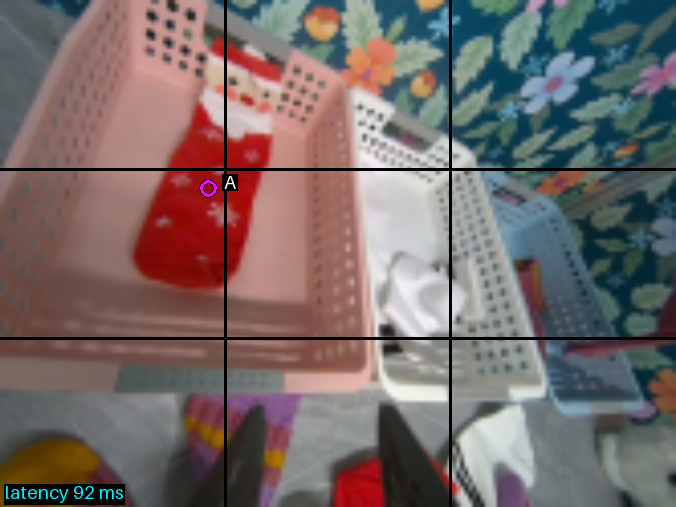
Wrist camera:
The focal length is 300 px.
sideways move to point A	Left 10.6 centimetres.
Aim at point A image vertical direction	Up.
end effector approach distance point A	20.3 centimetres.
